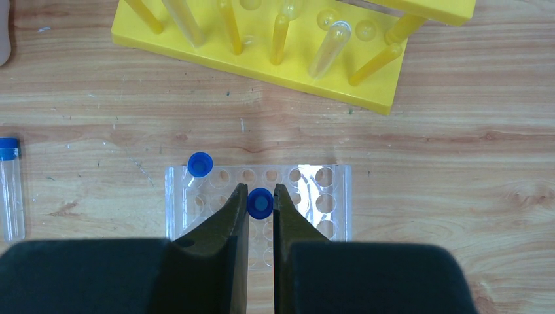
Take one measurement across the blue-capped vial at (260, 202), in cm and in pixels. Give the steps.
True size ≈ 1.4 cm
Endpoints: (260, 188), (260, 219)
Apparent size = 219 - 188 = 31 px
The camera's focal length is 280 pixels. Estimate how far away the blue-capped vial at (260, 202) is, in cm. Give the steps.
Depth = focal length * true size / apparent size = 280 * 1.4 / 31 = 12.6 cm
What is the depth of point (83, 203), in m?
0.229
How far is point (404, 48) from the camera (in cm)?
22.6
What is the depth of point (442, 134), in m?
0.240
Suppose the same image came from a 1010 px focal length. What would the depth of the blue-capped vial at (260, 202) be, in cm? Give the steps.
Depth = focal length * true size / apparent size = 1010 * 1.4 / 31 = 45.6 cm
